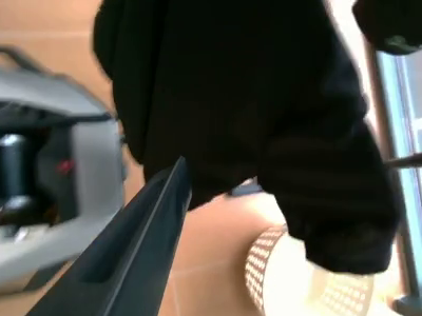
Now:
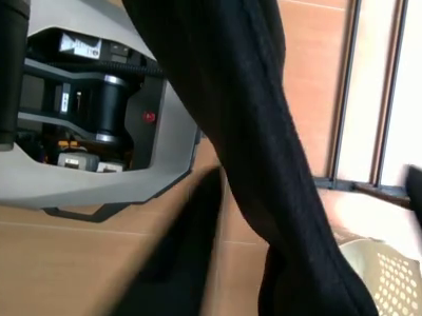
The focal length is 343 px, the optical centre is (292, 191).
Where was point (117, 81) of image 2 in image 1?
[18, 139]
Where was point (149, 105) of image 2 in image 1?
[60, 157]
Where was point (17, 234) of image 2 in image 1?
out of view
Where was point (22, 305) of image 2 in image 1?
out of view
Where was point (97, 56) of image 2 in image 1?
out of view
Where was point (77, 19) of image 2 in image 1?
out of view
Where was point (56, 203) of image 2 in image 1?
out of view
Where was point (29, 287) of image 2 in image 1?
out of view
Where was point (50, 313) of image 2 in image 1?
out of view
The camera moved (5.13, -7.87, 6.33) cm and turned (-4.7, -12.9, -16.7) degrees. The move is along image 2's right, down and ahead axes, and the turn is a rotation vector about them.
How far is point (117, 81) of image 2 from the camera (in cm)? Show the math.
Same point in image 1: (18, 139)
Lens distortion: too large to triangulate
Estimated depth ≈ 95.8 cm
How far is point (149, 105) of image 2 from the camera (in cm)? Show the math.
Same point in image 1: (60, 157)
Lens distortion: too large to triangulate
Estimated depth ≈ 98.7 cm
